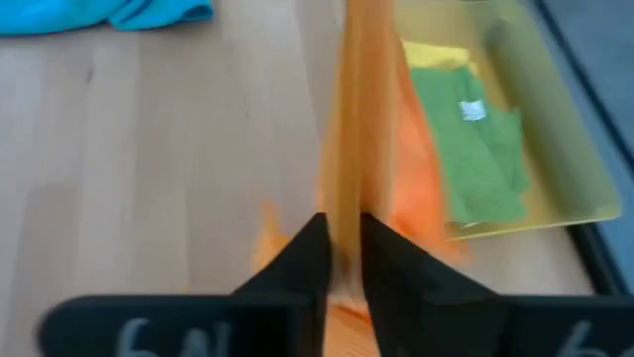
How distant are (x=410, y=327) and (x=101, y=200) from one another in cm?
33.3

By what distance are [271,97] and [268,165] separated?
83 mm

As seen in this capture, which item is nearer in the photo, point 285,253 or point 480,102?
point 285,253

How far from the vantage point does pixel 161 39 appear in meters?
0.38

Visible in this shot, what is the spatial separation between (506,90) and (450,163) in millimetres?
163

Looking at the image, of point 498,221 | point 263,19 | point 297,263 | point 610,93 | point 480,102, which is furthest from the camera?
point 610,93

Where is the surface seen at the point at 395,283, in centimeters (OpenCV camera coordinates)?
(1.6, 2.2, 6.9)

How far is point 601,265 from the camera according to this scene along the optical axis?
312mm

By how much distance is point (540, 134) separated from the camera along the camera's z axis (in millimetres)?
352

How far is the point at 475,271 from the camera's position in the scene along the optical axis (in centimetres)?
30.8

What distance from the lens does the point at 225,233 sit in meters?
0.30

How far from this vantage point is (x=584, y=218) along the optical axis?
0.974ft

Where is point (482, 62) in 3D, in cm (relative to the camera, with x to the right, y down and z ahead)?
(20.6, -14.5, 40.3)

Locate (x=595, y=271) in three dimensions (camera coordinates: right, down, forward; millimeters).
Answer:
(272, 91, 313)

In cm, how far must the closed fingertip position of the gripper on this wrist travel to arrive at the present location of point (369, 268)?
2.2

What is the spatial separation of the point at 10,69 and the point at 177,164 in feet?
0.71

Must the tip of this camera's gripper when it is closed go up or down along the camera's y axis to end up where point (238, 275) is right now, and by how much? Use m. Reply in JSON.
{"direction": "down", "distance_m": 0.069}

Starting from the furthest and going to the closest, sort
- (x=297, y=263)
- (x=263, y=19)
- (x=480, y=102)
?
1. (x=263, y=19)
2. (x=480, y=102)
3. (x=297, y=263)

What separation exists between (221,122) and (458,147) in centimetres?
24.4

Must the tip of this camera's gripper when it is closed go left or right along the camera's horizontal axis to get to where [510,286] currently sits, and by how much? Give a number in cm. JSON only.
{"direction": "right", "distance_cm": 17.3}

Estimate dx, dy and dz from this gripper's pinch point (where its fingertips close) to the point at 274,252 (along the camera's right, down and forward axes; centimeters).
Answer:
(-5.2, 5.1, 19.2)

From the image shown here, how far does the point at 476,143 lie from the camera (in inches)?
12.44

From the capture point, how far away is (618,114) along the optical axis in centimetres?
146.7

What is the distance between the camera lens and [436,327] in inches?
2.02

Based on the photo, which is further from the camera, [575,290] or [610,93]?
[610,93]

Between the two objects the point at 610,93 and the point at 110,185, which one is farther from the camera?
the point at 610,93

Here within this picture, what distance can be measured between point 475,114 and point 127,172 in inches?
14.05
